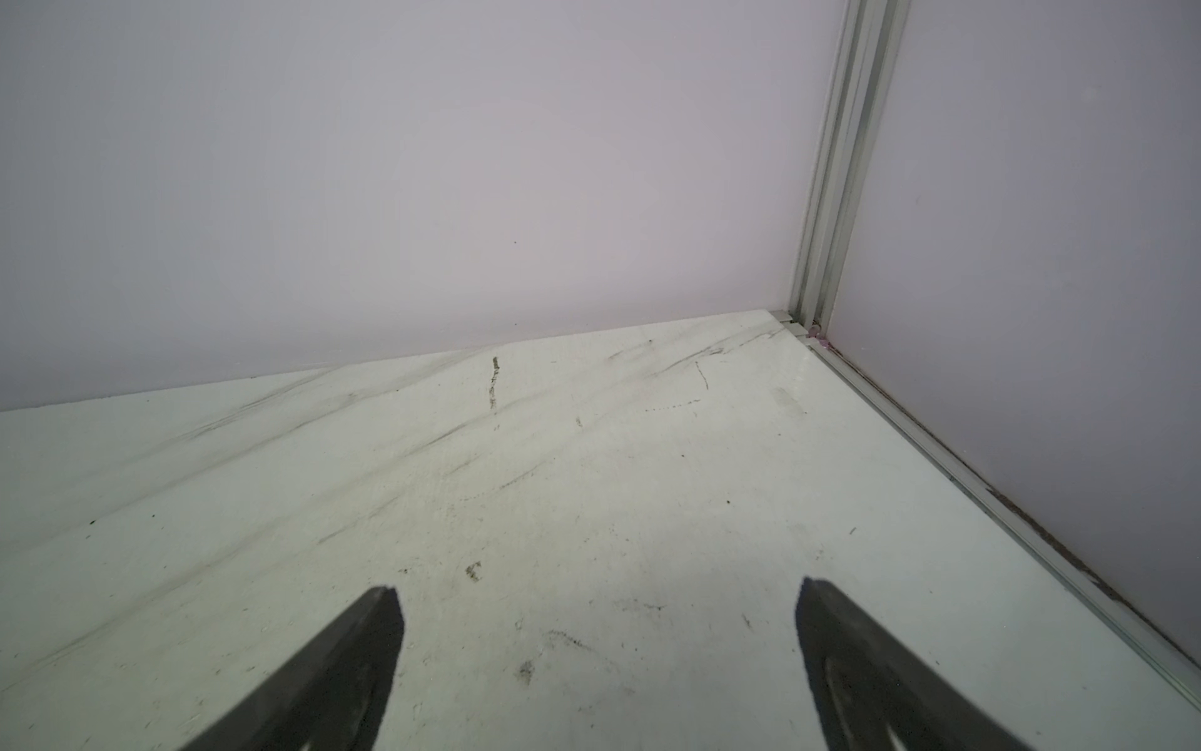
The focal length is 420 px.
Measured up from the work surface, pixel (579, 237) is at 3 inches.
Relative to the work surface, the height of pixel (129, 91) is 8 inches.
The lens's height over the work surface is 8 inches.
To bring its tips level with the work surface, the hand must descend 4 inches.
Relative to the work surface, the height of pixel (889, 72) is 8 inches.
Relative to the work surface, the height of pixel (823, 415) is 0 inches.
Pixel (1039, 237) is 5 inches above the work surface.
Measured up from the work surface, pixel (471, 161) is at 6 inches.
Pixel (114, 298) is 3 inches above the work surface.
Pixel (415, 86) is 8 inches above the work surface.
